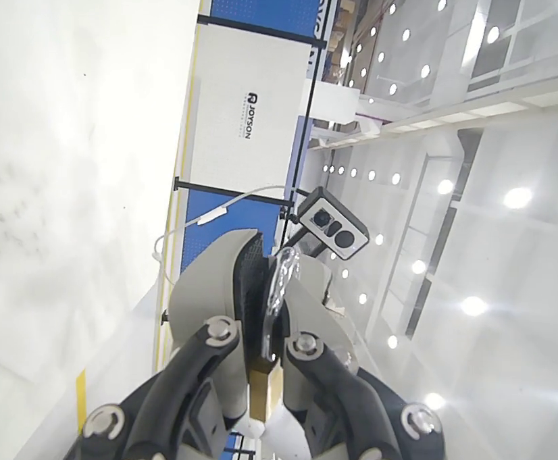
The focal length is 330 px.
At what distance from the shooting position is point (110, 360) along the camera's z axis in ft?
6.943

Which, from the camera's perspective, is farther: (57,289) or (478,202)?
(478,202)

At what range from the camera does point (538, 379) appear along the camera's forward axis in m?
4.797

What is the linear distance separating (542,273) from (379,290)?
348.7 cm

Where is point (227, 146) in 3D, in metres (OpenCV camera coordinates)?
(-0.454, -0.742, 2.950)

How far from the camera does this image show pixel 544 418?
4639mm

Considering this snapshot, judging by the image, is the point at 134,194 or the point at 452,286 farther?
the point at 452,286

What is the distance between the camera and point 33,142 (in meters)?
0.234

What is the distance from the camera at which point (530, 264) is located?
203.87 inches

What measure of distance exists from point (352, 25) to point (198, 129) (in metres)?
7.907

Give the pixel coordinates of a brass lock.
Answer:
[263, 390]

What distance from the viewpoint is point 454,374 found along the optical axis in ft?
19.851

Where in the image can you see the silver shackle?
[281, 286]

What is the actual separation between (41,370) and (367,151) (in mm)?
9345

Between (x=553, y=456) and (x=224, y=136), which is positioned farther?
(x=553, y=456)

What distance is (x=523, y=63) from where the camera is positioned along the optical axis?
5.511 m

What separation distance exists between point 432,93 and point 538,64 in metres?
1.981

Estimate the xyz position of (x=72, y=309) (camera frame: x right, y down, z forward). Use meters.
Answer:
(-0.229, 0.086, 0.340)

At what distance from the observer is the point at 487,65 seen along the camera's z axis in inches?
244.26
